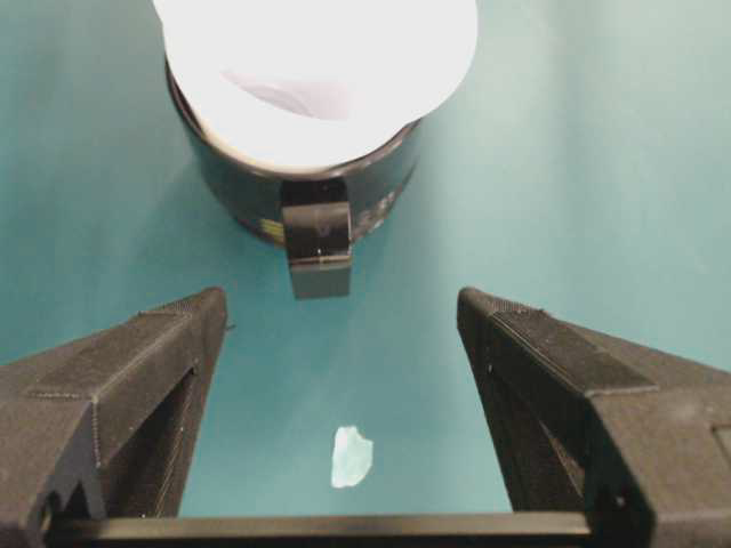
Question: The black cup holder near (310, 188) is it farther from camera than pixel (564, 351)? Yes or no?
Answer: yes

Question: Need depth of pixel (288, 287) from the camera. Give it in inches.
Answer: approx. 9.3 in

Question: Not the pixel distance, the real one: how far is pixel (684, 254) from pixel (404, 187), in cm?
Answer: approx. 9.8 cm

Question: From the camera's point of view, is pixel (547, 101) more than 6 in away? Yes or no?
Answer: yes

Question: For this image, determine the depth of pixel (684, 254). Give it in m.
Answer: approx. 0.243 m

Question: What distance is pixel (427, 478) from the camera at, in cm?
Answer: approx. 21.9 cm

